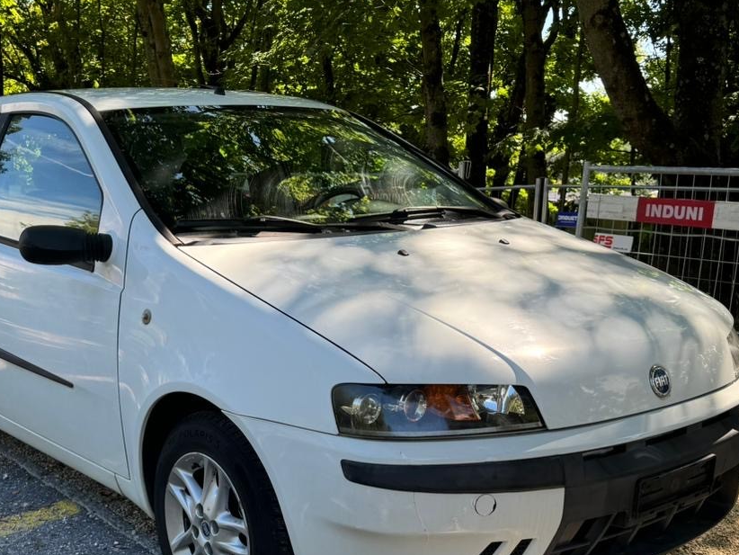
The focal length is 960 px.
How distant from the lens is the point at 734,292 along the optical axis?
7070 millimetres

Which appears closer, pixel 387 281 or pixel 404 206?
pixel 387 281

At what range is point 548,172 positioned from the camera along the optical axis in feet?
54.7

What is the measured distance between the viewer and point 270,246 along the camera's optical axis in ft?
10.8

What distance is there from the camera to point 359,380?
8.57 ft

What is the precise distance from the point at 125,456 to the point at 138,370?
1.17ft

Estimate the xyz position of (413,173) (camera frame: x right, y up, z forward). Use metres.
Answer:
(0.18, 0.46, 4.35)

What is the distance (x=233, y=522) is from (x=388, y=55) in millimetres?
11561

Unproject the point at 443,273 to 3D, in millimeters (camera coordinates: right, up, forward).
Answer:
(234, 9, 3183)

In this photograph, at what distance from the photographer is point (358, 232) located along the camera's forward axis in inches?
141

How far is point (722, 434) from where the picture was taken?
3064mm

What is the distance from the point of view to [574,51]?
18.0 m

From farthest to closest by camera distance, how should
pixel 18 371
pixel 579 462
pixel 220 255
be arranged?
pixel 18 371
pixel 220 255
pixel 579 462

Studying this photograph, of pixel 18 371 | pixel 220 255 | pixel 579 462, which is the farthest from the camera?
pixel 18 371

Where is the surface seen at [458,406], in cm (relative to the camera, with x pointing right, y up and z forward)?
(24, -35, 264)

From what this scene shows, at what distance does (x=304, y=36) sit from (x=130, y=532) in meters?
8.26

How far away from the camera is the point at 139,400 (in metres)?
3.16

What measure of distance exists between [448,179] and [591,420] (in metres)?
1.95

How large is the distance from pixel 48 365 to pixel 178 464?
0.87 m

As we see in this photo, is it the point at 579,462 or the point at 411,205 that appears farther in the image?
the point at 411,205

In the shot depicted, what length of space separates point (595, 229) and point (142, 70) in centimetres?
1665

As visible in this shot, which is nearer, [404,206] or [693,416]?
[693,416]

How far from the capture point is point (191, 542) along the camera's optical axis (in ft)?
10.2
